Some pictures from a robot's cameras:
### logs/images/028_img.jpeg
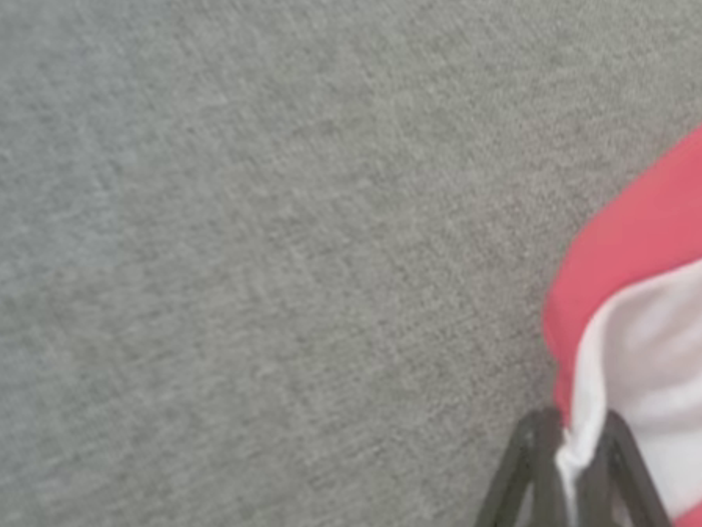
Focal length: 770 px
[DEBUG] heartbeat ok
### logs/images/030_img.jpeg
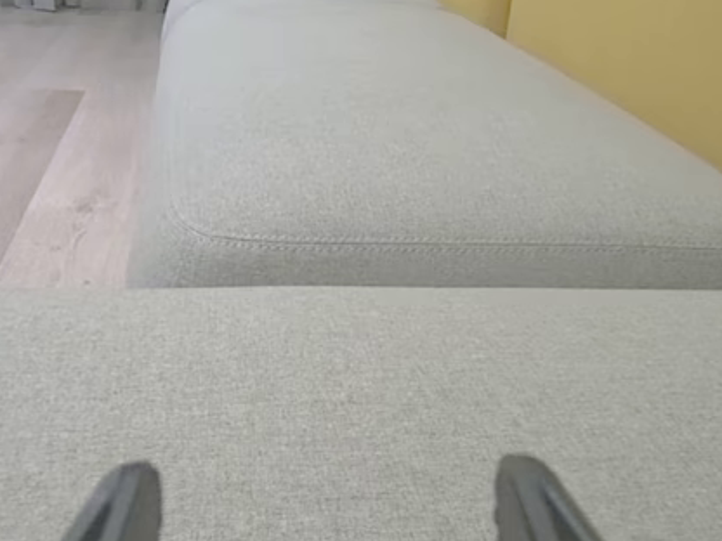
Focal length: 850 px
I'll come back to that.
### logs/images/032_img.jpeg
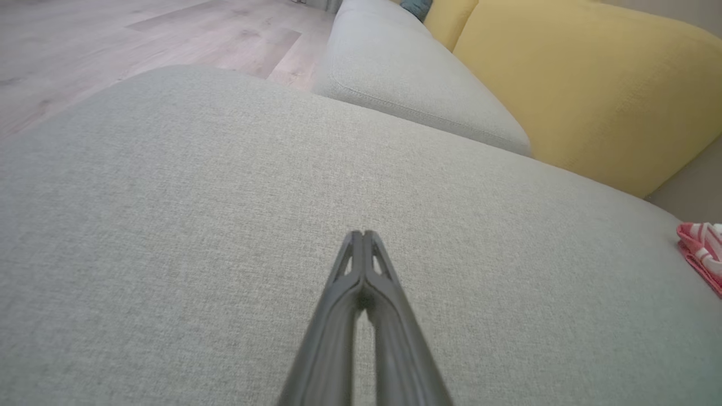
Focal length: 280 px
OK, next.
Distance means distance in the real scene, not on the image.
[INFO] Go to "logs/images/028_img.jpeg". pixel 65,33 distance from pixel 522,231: 7.5cm.
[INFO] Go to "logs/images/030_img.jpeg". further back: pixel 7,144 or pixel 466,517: Pixel 7,144.
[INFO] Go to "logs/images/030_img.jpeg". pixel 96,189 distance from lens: 169.3cm.
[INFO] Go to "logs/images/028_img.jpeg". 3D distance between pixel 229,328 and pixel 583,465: 5.2cm.
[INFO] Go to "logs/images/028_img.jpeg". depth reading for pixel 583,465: 8.4cm.
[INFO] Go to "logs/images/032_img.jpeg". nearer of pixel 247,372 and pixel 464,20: Pixel 247,372.
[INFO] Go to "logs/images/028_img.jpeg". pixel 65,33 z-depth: 13.5cm.
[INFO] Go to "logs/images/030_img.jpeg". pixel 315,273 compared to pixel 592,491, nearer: Pixel 592,491.
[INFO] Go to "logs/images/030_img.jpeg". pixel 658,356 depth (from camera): 41.3cm.
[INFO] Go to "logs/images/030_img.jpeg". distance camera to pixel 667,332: 44.5cm.
